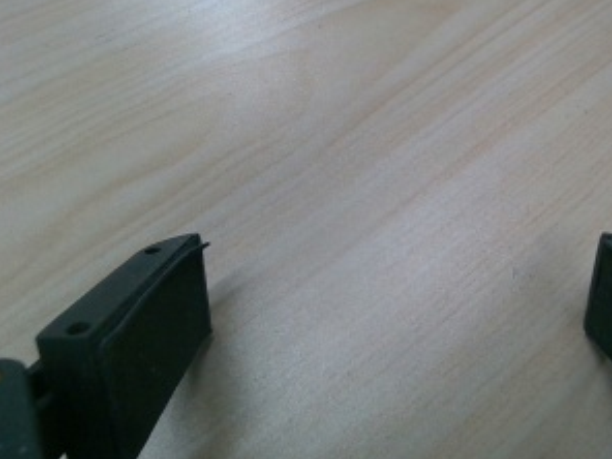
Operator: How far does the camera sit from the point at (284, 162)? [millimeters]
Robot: roughly 125 millimeters
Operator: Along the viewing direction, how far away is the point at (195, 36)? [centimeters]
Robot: roughly 15.3 centimeters
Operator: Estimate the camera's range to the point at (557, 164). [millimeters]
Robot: roughly 117 millimeters
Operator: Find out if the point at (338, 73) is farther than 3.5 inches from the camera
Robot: yep
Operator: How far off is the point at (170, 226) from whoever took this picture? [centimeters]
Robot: roughly 11.9 centimeters
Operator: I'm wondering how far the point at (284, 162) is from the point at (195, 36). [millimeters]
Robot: roughly 62 millimeters
